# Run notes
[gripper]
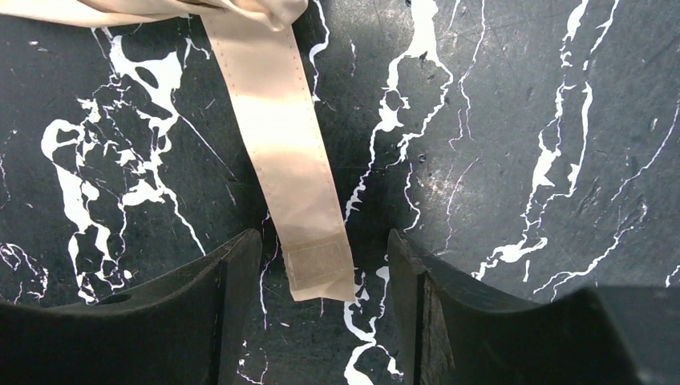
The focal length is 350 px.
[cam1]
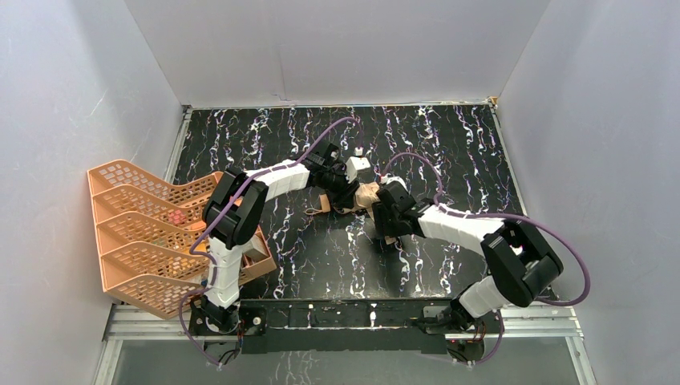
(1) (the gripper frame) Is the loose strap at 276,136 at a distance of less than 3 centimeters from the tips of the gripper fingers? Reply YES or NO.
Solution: NO.
